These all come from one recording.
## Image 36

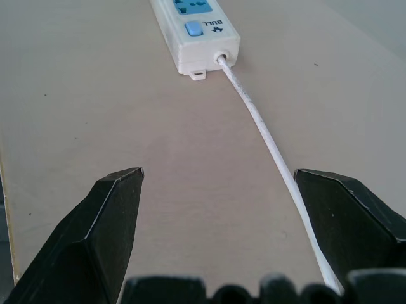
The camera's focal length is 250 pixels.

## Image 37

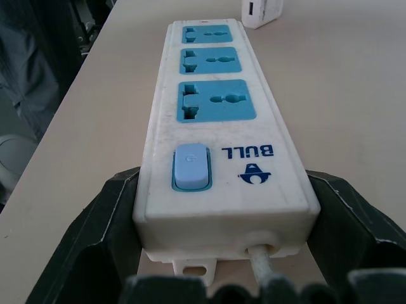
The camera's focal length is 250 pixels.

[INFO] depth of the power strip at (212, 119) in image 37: 0.102 metres
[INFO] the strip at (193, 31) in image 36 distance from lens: 0.218 metres
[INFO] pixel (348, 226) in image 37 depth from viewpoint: 0.064 metres
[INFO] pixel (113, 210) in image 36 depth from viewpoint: 0.071 metres
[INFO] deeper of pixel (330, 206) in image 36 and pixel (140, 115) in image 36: pixel (140, 115) in image 36
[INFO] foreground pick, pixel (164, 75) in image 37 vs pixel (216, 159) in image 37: pixel (216, 159) in image 37
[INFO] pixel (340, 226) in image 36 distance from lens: 0.074 metres
